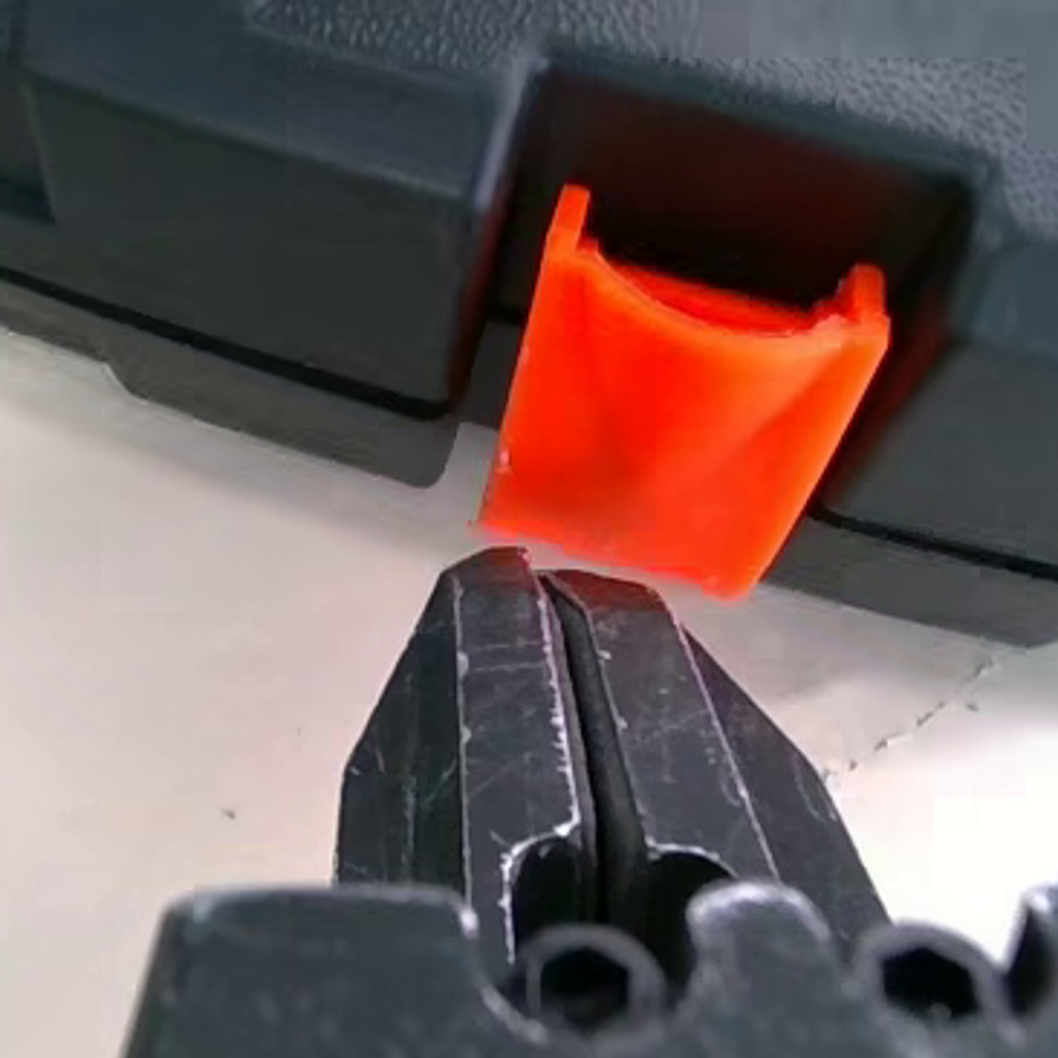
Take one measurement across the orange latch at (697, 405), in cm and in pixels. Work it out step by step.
Physical size ~ 2.7 cm
Opposite edges: (518, 357), (839, 443)
Size in the image = sqrt((839 - 518)**2 + (443 - 357)**2) = 332 px
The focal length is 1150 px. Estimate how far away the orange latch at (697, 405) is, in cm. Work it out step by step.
Depth = focal length * physical size / size in the image = 1150 * 2.7 / 332 = 9.4 cm
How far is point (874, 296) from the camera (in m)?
0.087
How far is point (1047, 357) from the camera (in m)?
0.083
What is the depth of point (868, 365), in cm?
8.5
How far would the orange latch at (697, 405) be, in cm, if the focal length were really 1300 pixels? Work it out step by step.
Depth = focal length * physical size / size in the image = 1300 * 2.7 / 332 = 10.6 cm
